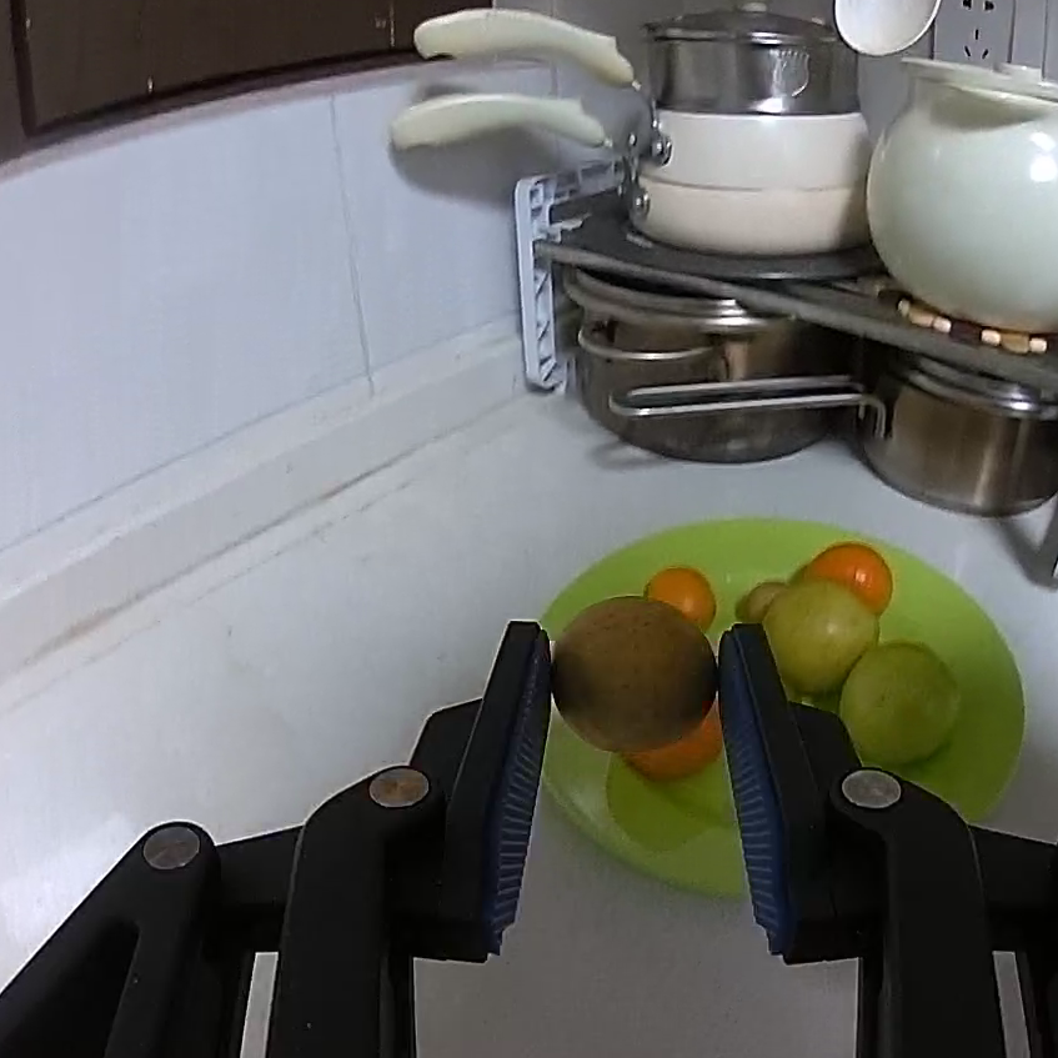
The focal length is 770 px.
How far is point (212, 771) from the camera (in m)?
0.285
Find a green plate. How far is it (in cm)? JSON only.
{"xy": [673, 827], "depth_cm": 25.9}
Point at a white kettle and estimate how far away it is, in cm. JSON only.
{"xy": [1006, 196], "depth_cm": 31.2}
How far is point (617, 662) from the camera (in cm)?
11.8
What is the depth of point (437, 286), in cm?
51.0
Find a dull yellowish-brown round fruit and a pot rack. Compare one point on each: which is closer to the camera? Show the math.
Dull yellowish-brown round fruit: pixel (631, 663), depth ≈ 11.8 cm
Pot rack: pixel (555, 201), depth ≈ 51.6 cm
Compare the depths: 11.8 < 51.6
Closer: dull yellowish-brown round fruit
